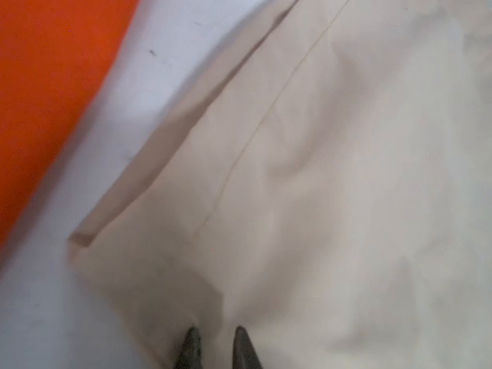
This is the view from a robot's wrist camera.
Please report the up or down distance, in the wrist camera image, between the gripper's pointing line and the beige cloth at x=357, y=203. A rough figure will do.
24 millimeters up
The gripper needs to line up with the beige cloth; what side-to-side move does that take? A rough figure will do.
68 millimeters to the right
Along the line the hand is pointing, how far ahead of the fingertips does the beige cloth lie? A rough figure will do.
47 millimeters
